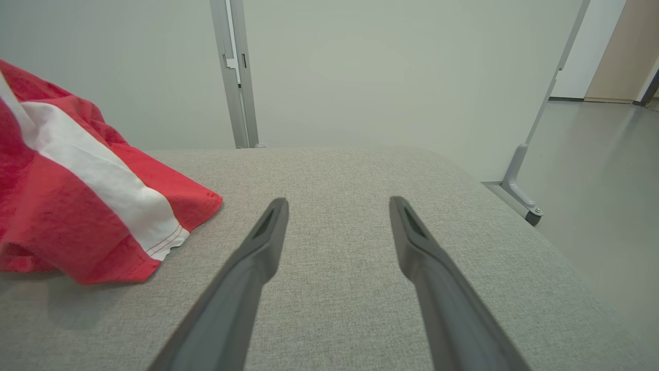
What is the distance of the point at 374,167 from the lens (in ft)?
1.395

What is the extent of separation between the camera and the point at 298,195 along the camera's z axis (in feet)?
1.098

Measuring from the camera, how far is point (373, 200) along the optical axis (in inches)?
13.21

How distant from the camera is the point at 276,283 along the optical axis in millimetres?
223

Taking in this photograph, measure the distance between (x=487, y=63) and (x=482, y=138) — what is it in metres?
0.259

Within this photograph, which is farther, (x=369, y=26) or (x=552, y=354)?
(x=369, y=26)

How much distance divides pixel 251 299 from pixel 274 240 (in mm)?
21

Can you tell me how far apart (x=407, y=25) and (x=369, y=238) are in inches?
26.70

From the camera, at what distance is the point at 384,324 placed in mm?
200

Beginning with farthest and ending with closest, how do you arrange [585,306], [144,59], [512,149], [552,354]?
[512,149] → [144,59] → [585,306] → [552,354]

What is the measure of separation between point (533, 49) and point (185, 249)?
3.456 ft

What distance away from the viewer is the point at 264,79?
72.8 cm

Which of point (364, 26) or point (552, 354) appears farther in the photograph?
point (364, 26)

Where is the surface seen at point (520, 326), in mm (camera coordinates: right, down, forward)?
(161, 120, 205)

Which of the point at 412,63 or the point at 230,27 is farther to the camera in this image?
the point at 412,63

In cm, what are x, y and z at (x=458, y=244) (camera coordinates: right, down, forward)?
(14.4, 6.7, 27.8)

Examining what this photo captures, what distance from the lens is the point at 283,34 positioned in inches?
26.58

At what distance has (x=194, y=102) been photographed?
28.47 inches

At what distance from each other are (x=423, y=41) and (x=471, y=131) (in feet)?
1.187

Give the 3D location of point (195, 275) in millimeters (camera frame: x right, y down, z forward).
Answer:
(-118, 82, 224)

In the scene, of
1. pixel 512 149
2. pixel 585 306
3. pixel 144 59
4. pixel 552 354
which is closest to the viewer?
pixel 552 354

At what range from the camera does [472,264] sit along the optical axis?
0.256m

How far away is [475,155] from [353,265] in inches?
35.20
